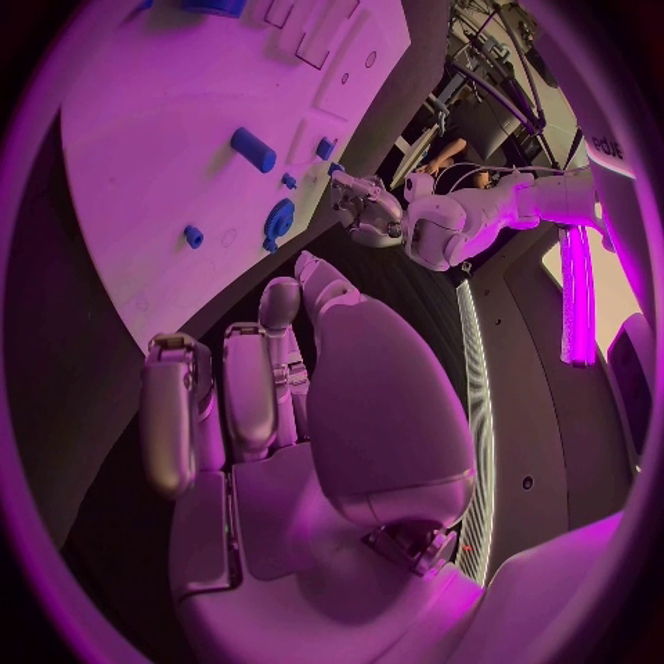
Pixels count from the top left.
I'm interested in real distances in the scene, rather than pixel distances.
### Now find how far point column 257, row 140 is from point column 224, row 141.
2.7 centimeters

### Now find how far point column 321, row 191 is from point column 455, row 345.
188.8 centimeters

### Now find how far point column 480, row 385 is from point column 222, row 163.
201.5 centimeters

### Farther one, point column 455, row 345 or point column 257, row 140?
point column 455, row 345

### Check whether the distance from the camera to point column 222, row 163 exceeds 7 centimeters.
yes

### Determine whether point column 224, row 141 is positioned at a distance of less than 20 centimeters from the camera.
yes

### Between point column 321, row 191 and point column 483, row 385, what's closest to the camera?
point column 321, row 191

